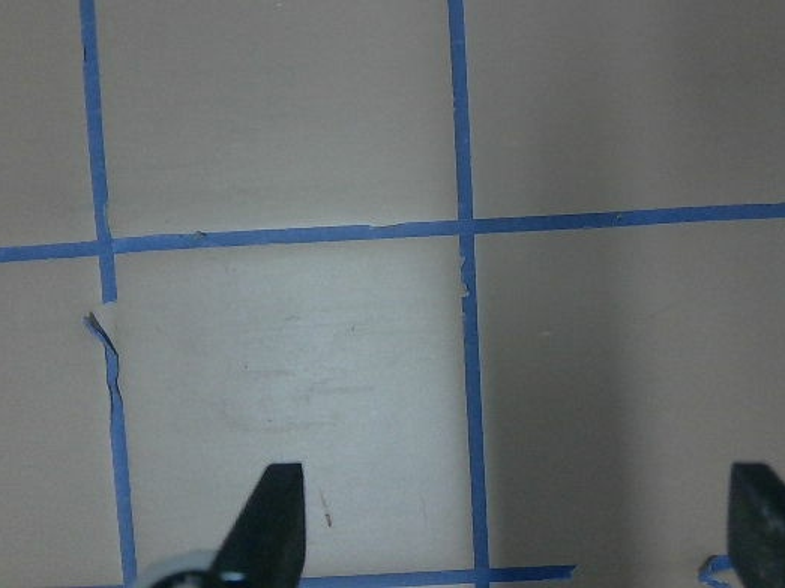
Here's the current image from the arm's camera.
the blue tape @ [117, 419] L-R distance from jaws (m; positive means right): -0.24
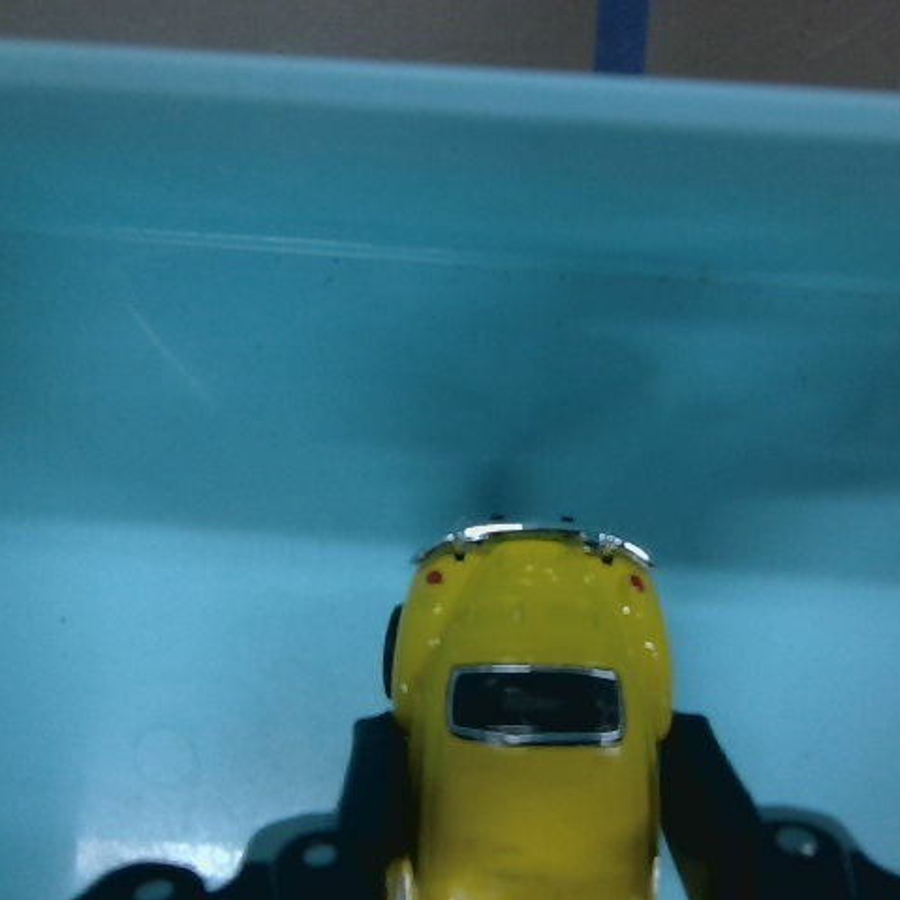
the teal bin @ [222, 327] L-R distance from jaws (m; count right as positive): -0.06
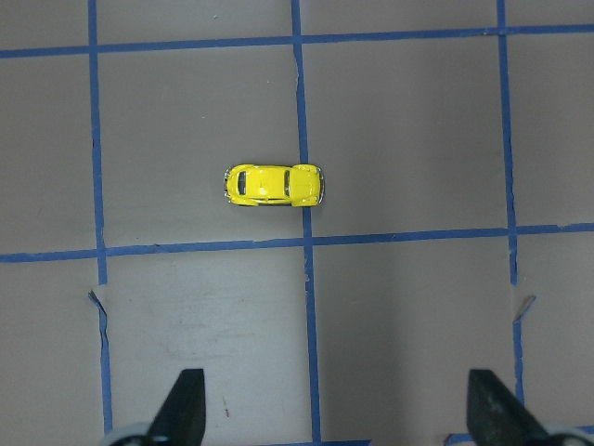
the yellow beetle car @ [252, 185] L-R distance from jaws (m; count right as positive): -0.06
